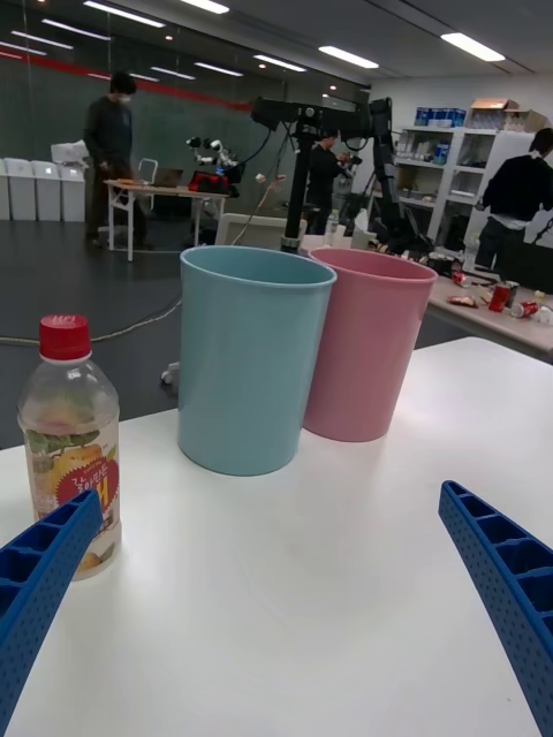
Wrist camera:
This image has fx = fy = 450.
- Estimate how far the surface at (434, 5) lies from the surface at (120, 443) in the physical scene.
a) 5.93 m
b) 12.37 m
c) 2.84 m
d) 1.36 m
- a)
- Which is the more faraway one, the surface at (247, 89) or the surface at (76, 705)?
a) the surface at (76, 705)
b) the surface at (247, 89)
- b)
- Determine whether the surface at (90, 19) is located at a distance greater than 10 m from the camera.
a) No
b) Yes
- a)
